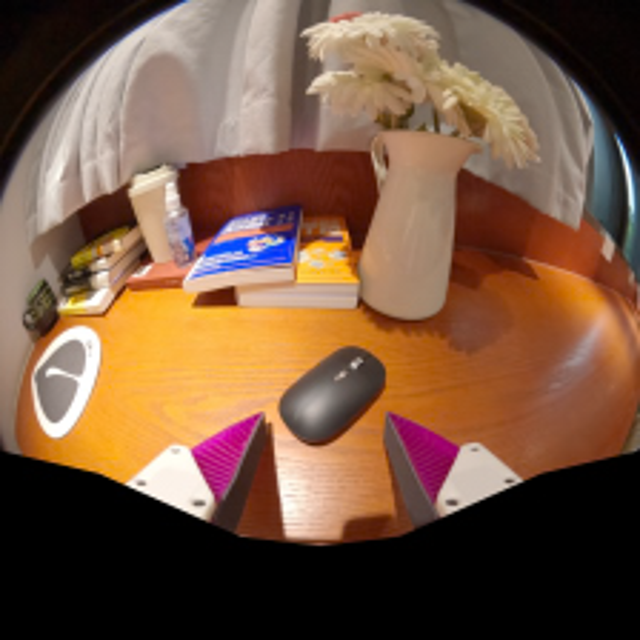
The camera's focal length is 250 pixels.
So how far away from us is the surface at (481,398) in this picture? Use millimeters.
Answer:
About 213 millimeters from the camera.
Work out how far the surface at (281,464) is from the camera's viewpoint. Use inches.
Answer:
Its depth is about 6.9 inches.
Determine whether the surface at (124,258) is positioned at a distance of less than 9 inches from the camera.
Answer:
No.
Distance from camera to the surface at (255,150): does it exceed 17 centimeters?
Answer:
Yes.
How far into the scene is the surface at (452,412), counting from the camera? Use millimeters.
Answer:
205 millimeters or so.
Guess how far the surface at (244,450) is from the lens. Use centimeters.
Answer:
Maybe 10.8 centimeters.
